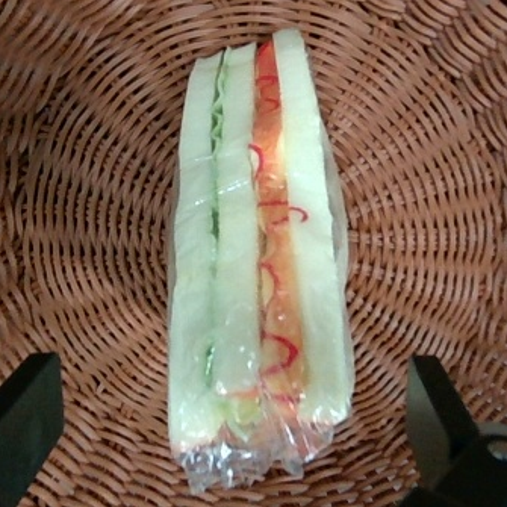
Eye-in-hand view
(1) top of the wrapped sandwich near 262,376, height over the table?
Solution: Its top is 12.9 cm up.
